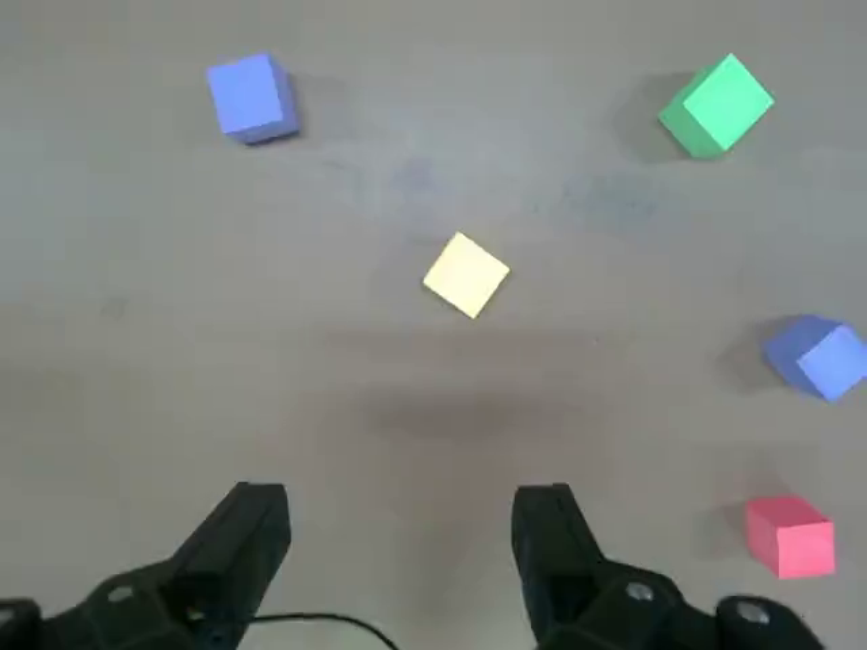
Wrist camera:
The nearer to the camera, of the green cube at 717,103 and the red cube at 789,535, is the green cube.
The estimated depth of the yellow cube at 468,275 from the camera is 502 millimeters.
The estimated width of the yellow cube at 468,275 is 65 millimeters.
